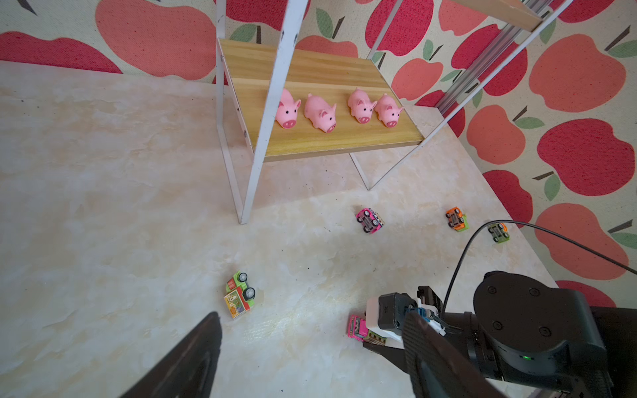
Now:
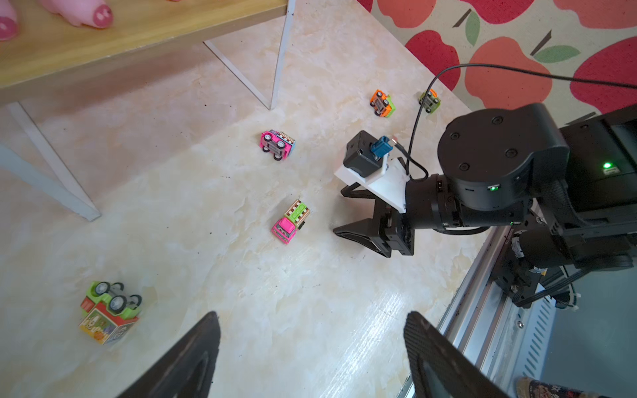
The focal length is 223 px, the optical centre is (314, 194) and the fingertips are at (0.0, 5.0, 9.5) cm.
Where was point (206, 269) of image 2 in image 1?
[298, 295]
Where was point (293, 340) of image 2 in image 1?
[345, 390]
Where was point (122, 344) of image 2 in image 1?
[235, 324]
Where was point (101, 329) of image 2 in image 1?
[235, 306]
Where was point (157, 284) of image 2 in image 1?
[266, 290]
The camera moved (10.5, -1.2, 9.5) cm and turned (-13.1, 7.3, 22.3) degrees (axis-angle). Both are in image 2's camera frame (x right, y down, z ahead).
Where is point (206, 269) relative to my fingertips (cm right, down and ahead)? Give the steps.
In image 1: (298, 295)
Lens distortion: small
Corrected for the turn = (298, 295) rotated by (13.1, -7.3, -22.3) degrees = (300, 244)
Parallax in x = 300 - 206 = 94 px
Pixels from centre = 300 - 314 = -14 px
Depth = (focal length * move right - pixels from centre * move ahead) / parallax = (223 * 10.5 - (-14) * 9.5) / 94 = (2341.5 - (-133)) / 94 = 2474.5 / 94 = 26.3 cm
Right of the camera ~ -12.7 cm
Down from the camera ~ 8.2 cm
From the fingertips = (right, down, depth) - fingertips = (-12.7, 8.2, 26.3) - (0.0, 5.0, 9.5) = (-12.7, 3.2, 16.8) cm
Between the fingers? no
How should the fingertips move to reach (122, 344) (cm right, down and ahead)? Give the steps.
In image 1: (235, 324)
Lens distortion: small
Corrected for the turn = (235, 324) rotated by (13.1, -7.3, -22.3) degrees = (256, 290)
Parallax in x = 256 - 122 = 134 px
Pixels from centre = 256 - 314 = -58 px
Depth = (focal length * move right - pixels from centre * move ahead) / parallax = (223 * 10.5 - (-58) * 9.5) / 134 = (2341.5 - (-551)) / 134 = 2892.5 / 134 = 21.6 cm
Right of the camera ~ -18.6 cm
Down from the camera ~ 13.6 cm
From the fingertips = (right, down, depth) - fingertips = (-18.6, 13.6, 21.6) - (0.0, 5.0, 9.5) = (-18.6, 8.6, 12.1) cm
Between the fingers? no
